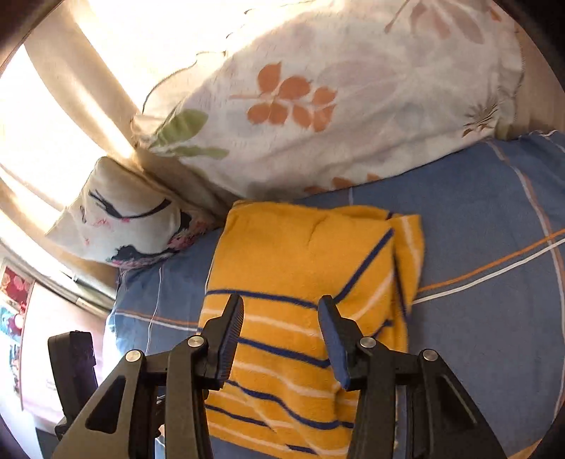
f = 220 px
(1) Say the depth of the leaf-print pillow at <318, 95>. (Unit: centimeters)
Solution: 15.4 cm or so.
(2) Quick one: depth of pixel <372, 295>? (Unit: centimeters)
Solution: That's 13.8 cm.
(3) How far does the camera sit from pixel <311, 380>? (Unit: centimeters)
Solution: Maybe 12.2 cm.
